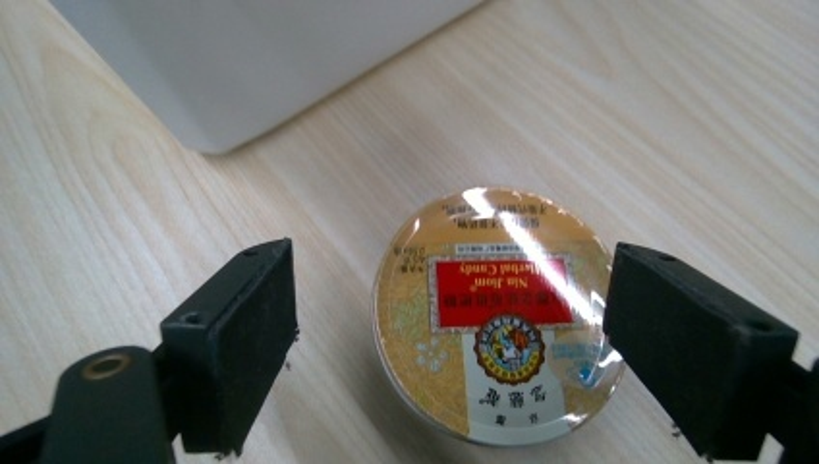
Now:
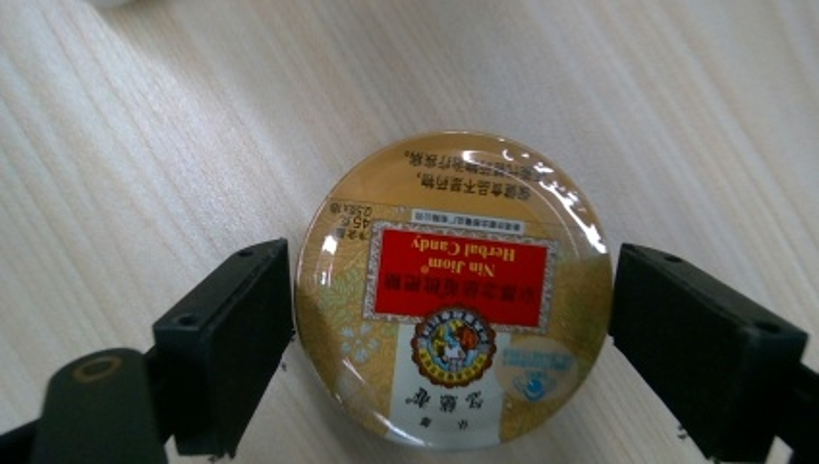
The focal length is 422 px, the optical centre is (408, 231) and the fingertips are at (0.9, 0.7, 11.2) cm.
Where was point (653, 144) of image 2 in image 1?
[622, 192]
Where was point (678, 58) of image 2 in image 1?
[620, 135]
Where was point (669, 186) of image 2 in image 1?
[646, 220]
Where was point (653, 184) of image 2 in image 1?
[633, 220]
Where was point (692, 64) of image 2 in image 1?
[631, 136]
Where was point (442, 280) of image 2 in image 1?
[489, 294]
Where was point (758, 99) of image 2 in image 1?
[687, 152]
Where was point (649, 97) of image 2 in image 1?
[608, 161]
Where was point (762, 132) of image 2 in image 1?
[700, 173]
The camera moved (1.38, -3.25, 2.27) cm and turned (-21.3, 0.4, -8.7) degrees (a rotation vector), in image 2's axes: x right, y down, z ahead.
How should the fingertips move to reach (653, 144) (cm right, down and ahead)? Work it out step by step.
Match in image 1: (622, 192)
Lens distortion: small
Corrected for the turn = (622, 192) rotated by (21.3, -0.4, 8.7) degrees = (655, 59)
Disparity in y = 59 - 144 = -85 px
Pixels from centre = 59 - 231 = -172 px
Depth = (focal length * move down - pixels from centre * move ahead) / disparity = (422 * (-3.25) - (-172) * 2.27) / (-85) = (-1371.5 - (-390.44)) / (-85) = -981.06 / (-85) = 11.5 cm
Right of the camera = (x - centre x) * depth / focal length = (653 - 408) * 11.5 / 422 = 6.7 cm
Down from the camera = (y - centre y) * depth / focal length = (144 - 231) * 11.5 / 422 = -2.4 cm
Offset = (right, down, depth) - fingertips = (6.7, -2.4, 11.5) - (0.9, 0.7, 11.2) = (5.8, -3.1, 0.3) cm
Would the fingertips close on that exact spot? no
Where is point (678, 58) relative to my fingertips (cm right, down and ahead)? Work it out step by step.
Match in image 1: (620, 135)
Lens distortion: small
Corrected for the turn = (620, 135) rotated by (21.3, -0.4, 8.7) degrees = (676, -11)
Disparity in y = -11 - 58 = -69 px
Pixels from centre = -11 - 231 = -242 px
Depth = (focal length * move down - pixels from centre * move ahead) / disparity = (422 * (-3.25) - (-242) * 2.27) / (-69) = (-1371.5 - (-549.34)) / (-69) = -822.16 / (-69) = 11.9 cm
Right of the camera = (x - centre x) * depth / focal length = (678 - 408) * 11.9 / 422 = 7.6 cm
Down from the camera = (y - centre y) * depth / focal length = (58 - 231) * 11.9 / 422 = -4.9 cm
Offset = (right, down, depth) - fingertips = (7.6, -4.9, 11.9) - (0.9, 0.7, 11.2) = (6.7, -5.6, 0.7) cm
Would the fingertips close on that exact spot? no
